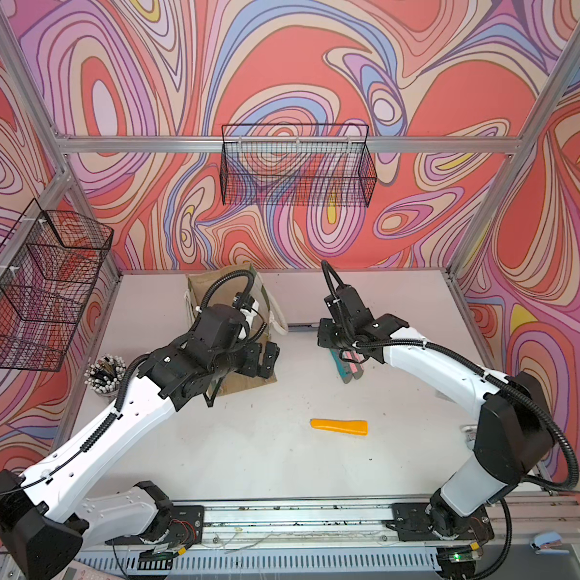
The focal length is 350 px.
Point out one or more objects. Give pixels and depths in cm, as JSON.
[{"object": "orange utility knife", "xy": [345, 427], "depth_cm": 88.1}, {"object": "small blue stapler", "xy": [551, 541], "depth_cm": 71.4}]
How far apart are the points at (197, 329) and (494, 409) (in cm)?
41.6
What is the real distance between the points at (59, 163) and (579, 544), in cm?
147.9
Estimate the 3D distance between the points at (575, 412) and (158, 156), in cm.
116.7
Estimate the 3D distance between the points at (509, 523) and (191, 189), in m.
1.103
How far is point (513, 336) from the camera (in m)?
0.971
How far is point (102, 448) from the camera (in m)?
0.426
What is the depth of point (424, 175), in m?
1.005
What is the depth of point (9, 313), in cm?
72.4
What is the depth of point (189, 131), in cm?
90.7
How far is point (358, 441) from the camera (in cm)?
86.7
